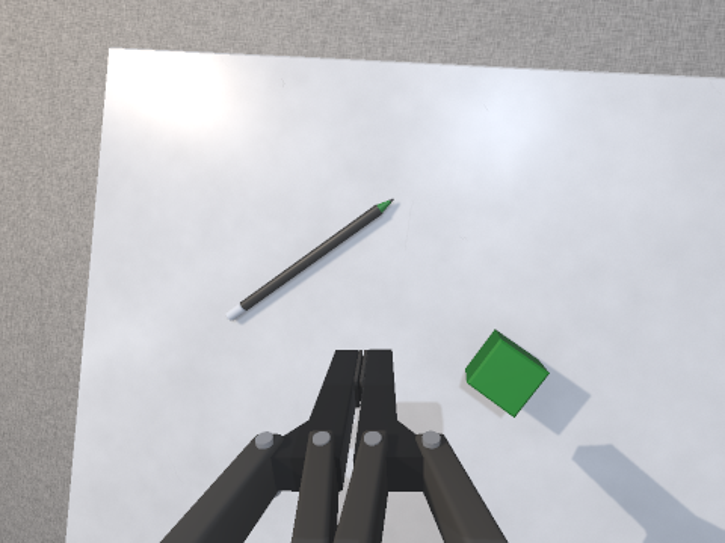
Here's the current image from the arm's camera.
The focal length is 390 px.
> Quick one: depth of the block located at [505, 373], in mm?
~217 mm
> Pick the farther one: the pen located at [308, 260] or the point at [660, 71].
The point at [660, 71]
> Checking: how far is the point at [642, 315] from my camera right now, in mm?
~227 mm
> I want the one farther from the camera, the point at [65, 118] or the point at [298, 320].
The point at [65, 118]
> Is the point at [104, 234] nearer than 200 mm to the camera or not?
No
